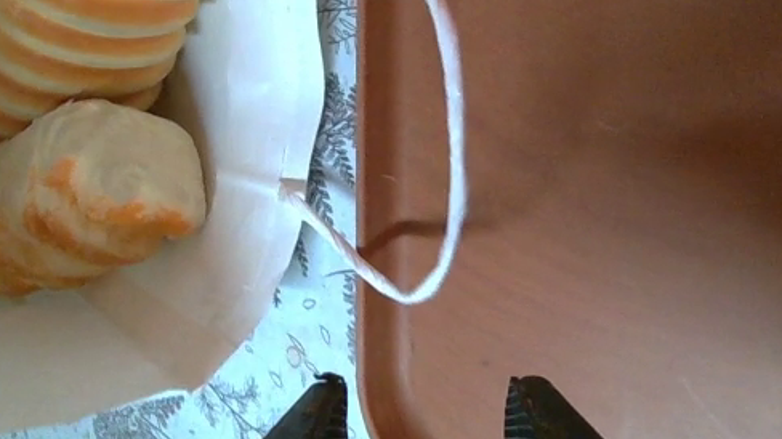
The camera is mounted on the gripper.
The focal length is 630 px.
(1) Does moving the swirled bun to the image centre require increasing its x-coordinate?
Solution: yes
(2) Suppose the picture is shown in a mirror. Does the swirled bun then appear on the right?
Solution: yes
